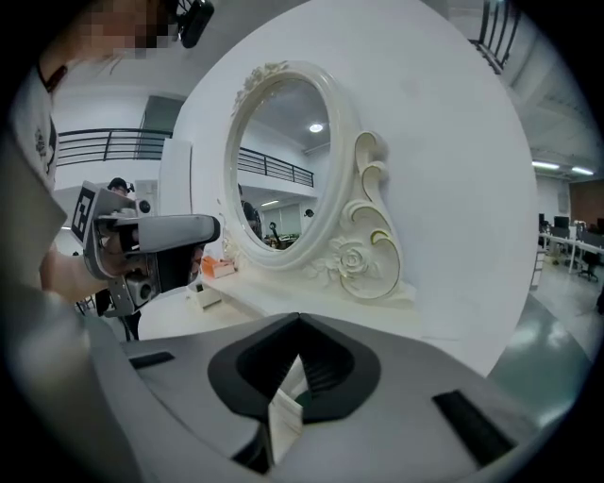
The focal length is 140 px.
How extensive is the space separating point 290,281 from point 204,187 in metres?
0.830

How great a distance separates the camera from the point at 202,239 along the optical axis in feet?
0.384

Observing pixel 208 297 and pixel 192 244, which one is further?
pixel 208 297

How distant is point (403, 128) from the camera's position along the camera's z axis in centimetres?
18.4

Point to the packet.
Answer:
(284, 416)

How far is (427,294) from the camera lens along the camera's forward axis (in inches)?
7.91

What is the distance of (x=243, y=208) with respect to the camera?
0.531m

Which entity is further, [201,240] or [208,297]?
[208,297]

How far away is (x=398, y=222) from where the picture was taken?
22.3 centimetres

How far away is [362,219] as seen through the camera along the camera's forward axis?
0.234m

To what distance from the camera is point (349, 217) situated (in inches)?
9.63

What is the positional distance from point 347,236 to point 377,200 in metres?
0.083

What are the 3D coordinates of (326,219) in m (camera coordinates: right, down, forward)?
(0.047, -0.043, 0.267)

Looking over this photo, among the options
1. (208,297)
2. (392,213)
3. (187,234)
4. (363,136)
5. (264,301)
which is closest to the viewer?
(187,234)

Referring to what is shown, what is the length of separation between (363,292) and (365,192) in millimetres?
186

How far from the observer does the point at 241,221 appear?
0.512 metres

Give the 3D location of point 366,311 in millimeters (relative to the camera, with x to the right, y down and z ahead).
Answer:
(121, 130, 236)

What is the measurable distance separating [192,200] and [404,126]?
1309 millimetres
